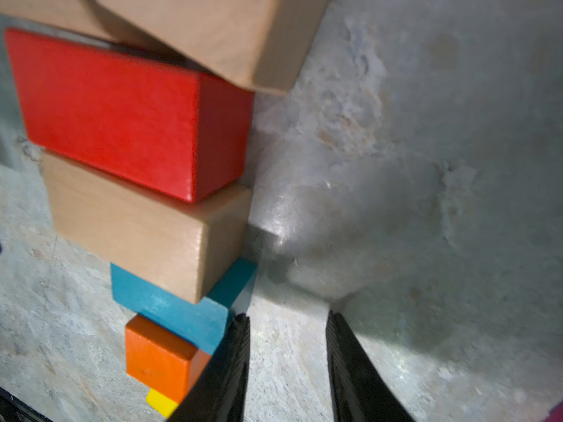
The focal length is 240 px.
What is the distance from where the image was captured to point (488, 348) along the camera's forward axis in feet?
0.269

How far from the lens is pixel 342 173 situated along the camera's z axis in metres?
0.078

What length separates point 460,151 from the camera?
66mm

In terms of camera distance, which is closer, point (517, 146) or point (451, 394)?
point (517, 146)

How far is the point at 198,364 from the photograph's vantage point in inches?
3.64

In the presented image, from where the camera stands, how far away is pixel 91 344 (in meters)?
0.156

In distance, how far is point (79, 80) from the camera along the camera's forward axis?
0.062 meters

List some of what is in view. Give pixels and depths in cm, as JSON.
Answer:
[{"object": "teal block", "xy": [178, 309], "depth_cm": 8.6}, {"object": "orange cube", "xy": [156, 353], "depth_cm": 9.1}]

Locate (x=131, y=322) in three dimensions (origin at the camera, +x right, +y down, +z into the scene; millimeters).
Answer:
(-58, 40, 93)

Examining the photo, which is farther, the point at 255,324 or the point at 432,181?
the point at 255,324

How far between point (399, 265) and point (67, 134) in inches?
4.32

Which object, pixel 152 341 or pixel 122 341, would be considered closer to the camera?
pixel 152 341

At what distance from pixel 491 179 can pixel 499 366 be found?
0.064 m

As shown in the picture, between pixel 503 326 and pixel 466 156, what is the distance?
0.184ft

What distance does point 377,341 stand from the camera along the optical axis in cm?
9.4

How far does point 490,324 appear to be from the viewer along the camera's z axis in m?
0.079

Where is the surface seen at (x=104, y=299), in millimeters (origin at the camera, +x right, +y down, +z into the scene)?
(-101, 47, 137)

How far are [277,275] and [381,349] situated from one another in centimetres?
4.9
